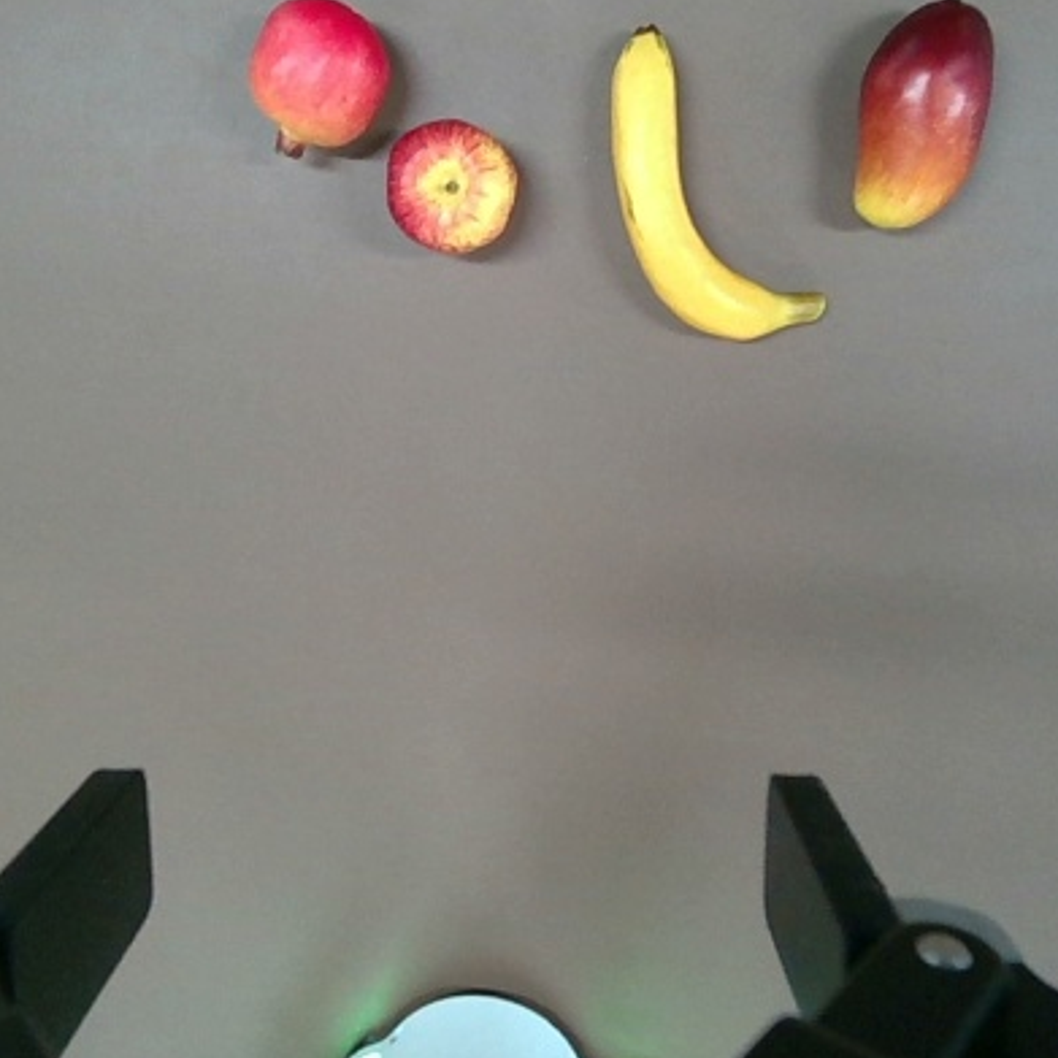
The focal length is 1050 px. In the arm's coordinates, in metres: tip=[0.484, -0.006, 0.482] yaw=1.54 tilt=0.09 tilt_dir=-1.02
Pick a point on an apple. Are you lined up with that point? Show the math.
Apple: at (450, 171)
Spot straight below the gripper: (566, 426)
Error right in the picture ≈ -0.059 m
Error up in the picture ≈ 0.146 m
Picture right, in the arm's axes = (cos(yaw), sin(yaw)) = (cos(1.54), sin(1.54)) = (0.031, 1.000)
Picture up, in the arm's axes = (-sin(yaw), cos(yaw)) = (-1.000, 0.031)
Move = error right * picture right + error up * picture up = -0.059 * (0.031, 1.000) + 0.146 * (-1.000, 0.031) = (-0.148, -0.054) m
New position = tip + move = (0.484, -0.006) + (-0.148, -0.054) = (0.336, -0.060) m
Length of the move = sqrt((-0.148)^2 + (-0.054)^2) = 0.158 m
Lined up (within 0.02 m)? 0.158 >= 0.02, so no
